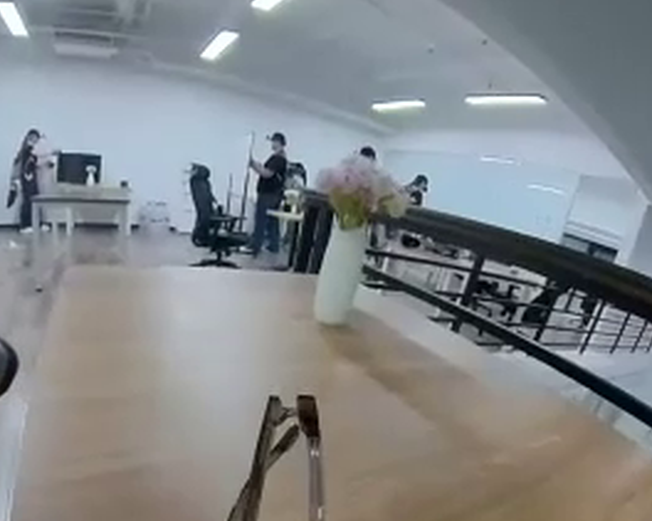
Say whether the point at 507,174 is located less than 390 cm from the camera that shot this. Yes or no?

no

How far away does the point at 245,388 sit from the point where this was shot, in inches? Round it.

about 15 in

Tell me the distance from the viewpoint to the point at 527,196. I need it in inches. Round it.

about 183 in

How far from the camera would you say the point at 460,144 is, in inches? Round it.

about 204 in

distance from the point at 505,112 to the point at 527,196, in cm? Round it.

about 117 cm

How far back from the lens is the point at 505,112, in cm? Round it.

about 486 cm

